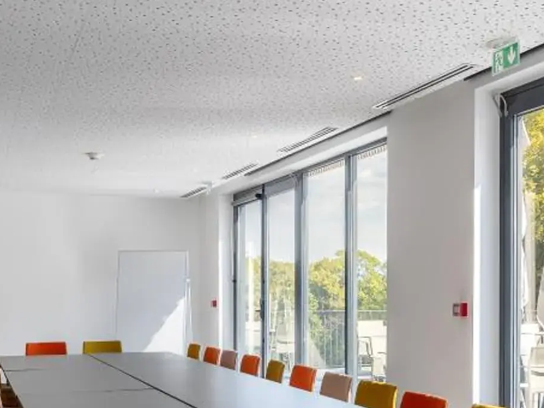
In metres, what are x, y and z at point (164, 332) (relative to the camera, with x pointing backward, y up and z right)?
(-12.80, -1.92, -1.56)

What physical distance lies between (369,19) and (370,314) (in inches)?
172

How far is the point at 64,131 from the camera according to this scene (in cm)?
796

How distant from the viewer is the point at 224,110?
6922mm

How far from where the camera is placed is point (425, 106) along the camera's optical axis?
664 centimetres

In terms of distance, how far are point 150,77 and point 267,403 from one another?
2459 millimetres

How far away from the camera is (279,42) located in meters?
5.04

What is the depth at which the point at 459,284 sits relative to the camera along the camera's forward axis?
19.8ft

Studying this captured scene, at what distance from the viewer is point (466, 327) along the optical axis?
233 inches

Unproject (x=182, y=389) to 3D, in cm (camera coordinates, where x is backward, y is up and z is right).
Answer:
(-528, -115, -54)

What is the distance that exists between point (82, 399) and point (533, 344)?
291 centimetres

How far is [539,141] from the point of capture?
18.6 ft

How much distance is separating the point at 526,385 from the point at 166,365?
3049 millimetres

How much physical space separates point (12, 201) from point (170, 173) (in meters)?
3.34

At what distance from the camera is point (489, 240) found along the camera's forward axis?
234 inches

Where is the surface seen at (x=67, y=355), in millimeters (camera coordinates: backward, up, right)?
(-8276, -1459, -1914)

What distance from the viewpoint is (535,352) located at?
5.53 metres

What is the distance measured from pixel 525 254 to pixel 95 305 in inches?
335
